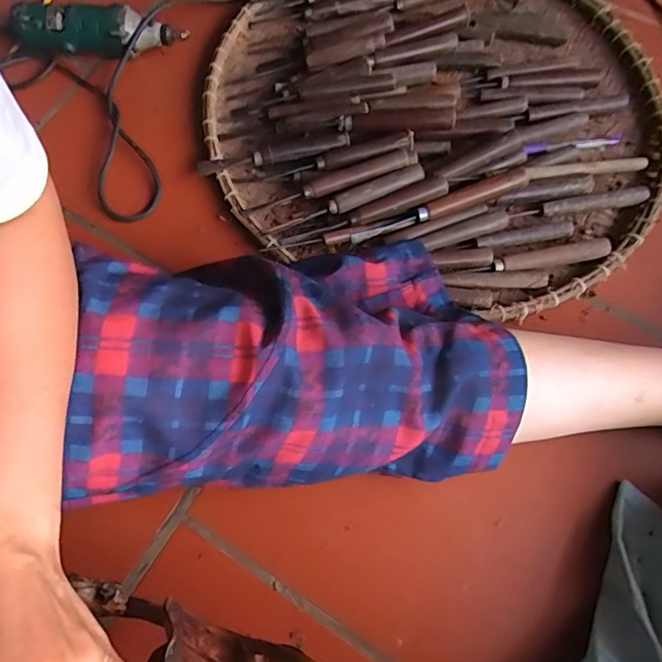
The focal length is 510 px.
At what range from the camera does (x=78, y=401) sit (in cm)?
32.5

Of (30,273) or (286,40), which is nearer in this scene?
(30,273)

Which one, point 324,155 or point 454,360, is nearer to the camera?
point 454,360

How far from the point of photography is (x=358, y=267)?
1.657 ft

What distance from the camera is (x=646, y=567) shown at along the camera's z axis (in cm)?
47.6

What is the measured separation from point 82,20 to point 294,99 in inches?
10.97

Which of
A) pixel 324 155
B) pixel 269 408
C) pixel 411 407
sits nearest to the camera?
pixel 269 408

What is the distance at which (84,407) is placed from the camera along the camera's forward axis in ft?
1.072

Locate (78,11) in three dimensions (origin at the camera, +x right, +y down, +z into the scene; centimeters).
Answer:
(-30.8, -38.7, 60.7)

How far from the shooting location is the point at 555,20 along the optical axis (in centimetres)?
69.9

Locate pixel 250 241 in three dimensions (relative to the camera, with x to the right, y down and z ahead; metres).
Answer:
(-0.089, -0.096, 0.550)

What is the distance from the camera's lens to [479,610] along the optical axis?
457 mm

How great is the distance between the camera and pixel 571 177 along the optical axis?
59.4 cm

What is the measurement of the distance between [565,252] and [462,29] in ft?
1.030

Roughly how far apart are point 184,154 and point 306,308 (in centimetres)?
34.1

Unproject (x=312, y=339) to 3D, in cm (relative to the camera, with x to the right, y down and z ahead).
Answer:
(-1.4, 0.7, 36.8)

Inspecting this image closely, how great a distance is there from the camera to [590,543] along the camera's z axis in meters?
0.482

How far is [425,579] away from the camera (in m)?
0.462

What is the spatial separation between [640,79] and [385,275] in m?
0.427

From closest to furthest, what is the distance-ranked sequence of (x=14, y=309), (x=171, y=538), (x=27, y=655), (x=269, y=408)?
(x=27, y=655)
(x=14, y=309)
(x=269, y=408)
(x=171, y=538)

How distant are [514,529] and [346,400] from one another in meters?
0.220

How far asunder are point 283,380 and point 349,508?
0.586 ft
